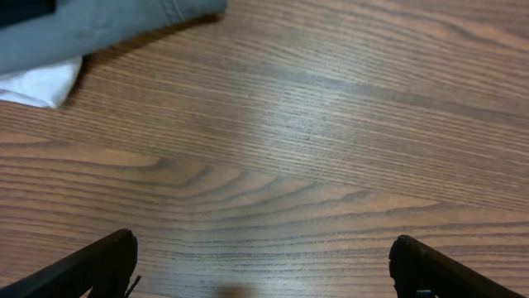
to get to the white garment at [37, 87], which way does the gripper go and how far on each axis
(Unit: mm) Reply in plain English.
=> Approximately 159mm to the left, 29mm up and 116mm forward.
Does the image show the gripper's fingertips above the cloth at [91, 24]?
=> No.
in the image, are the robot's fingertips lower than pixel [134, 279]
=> No.
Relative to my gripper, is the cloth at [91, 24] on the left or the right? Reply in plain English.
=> Pretty sure it's left.
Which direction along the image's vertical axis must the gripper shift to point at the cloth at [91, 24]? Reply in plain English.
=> Camera frame says up.
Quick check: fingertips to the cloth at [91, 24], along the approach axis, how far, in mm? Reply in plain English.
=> About 120mm, forward only.
